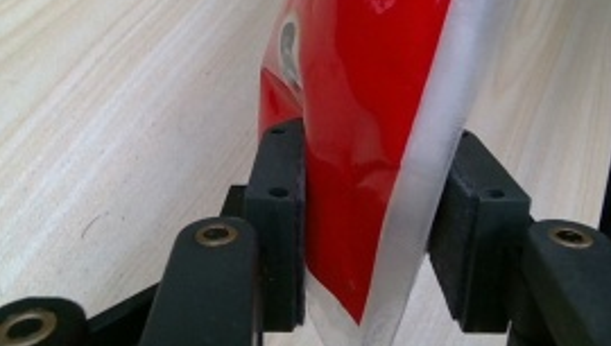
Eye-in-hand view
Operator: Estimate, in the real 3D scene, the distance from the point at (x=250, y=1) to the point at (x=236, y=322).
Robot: 8.0 inches.
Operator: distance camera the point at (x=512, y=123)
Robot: 9.2 inches.
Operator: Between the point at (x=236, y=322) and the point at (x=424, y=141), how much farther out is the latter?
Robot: 0.8 inches.
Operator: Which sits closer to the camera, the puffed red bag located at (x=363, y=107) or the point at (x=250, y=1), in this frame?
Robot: The puffed red bag located at (x=363, y=107).
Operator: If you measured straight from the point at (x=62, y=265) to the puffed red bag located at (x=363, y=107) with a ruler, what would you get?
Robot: 5.1 inches.
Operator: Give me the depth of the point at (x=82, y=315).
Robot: 2.5 inches.
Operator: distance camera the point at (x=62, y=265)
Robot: 6.6 inches.
